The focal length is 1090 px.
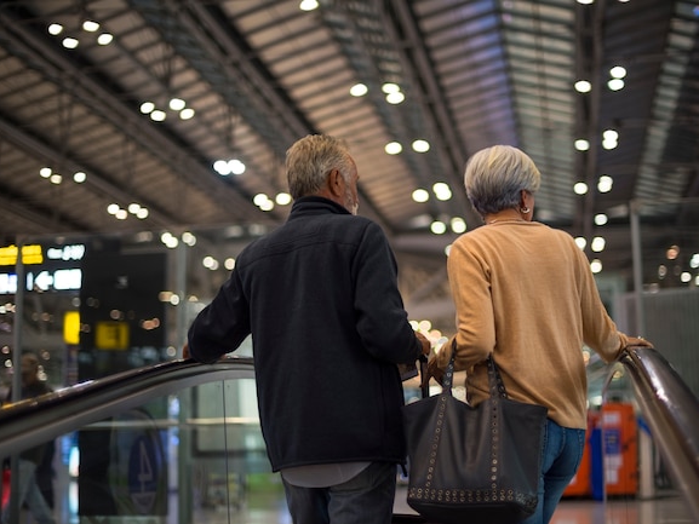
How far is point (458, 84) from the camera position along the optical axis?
21090 mm

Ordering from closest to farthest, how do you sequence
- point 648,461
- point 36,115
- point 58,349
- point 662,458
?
point 662,458 < point 648,461 < point 58,349 < point 36,115

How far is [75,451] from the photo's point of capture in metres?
4.02

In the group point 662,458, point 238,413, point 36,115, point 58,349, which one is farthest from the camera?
point 36,115

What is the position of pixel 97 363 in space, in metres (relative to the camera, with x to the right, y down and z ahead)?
(-2.24, 0.91, 9.68)

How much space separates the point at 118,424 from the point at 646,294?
19.8ft

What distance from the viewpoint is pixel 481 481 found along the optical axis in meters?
2.35

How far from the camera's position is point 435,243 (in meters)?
31.9

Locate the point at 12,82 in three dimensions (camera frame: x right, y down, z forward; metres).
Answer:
(-5.66, -3.01, 18.24)

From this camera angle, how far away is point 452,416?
244cm

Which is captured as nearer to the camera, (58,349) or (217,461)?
(217,461)

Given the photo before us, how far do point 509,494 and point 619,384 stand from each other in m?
3.20

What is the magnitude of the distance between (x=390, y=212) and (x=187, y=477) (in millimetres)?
25523

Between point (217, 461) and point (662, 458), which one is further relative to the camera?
point (217, 461)

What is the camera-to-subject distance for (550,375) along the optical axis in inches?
99.6

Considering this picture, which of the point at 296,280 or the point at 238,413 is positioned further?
the point at 238,413

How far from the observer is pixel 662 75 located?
798 inches

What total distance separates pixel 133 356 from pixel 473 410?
301 inches

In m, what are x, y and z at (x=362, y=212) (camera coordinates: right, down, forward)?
(0.37, -1.39, 30.48)

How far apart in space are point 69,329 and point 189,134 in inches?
499

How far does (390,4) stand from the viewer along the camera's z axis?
16.6 meters

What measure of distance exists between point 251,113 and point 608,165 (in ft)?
32.2

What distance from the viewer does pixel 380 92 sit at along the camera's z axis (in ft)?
62.8
